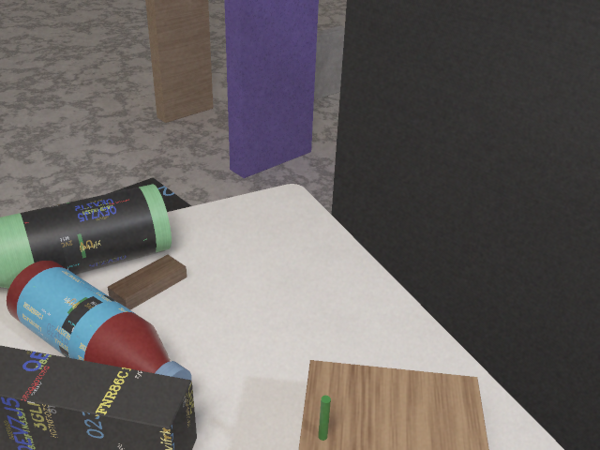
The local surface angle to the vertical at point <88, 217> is 59°.
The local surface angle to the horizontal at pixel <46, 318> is 57°.
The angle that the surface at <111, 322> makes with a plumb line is 86°.
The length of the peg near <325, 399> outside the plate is 33 mm.
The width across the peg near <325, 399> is 6 mm.
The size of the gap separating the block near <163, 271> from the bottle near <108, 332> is 22 mm.
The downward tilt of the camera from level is 34°.
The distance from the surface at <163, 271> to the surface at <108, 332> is 130 mm.
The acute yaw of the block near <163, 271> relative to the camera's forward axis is 41°.
